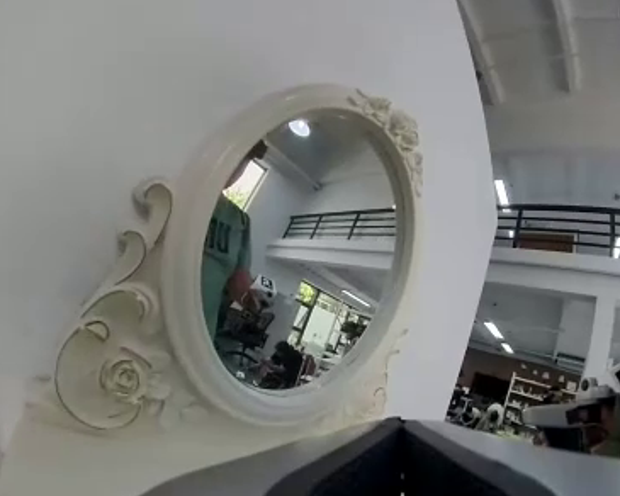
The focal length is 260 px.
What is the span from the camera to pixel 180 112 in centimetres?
33.4

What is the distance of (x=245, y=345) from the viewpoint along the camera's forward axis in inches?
16.60

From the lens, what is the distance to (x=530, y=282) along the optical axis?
229.1cm

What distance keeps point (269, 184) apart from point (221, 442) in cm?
42.2

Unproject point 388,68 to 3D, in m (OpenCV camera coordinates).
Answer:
(0.163, -0.454, 0.574)

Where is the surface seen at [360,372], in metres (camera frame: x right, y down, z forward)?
(0.104, 0.280, 0.525)

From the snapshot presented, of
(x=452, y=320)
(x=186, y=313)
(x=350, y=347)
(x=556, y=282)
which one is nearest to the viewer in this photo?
(x=186, y=313)

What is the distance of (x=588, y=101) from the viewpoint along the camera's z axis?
2572mm

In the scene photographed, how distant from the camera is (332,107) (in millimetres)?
460

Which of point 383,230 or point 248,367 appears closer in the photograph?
point 248,367

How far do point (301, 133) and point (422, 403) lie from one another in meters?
0.92

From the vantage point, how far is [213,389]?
1.115 feet

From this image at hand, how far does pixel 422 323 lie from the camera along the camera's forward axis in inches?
27.55

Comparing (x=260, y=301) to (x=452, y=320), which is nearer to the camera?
(x=260, y=301)

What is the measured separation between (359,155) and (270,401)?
53.4 centimetres

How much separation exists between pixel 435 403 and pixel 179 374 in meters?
0.99

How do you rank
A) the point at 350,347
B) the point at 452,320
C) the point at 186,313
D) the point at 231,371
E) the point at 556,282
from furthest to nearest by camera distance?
the point at 556,282, the point at 452,320, the point at 350,347, the point at 231,371, the point at 186,313

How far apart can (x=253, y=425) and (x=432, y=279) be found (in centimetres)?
62.5

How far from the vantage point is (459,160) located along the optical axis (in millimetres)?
842

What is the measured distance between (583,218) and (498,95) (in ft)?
9.80

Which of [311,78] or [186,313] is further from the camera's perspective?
[311,78]

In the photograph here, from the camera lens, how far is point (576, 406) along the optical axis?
0.488ft

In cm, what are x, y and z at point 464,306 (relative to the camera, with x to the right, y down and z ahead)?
(67.7, 25.0, 97.2)
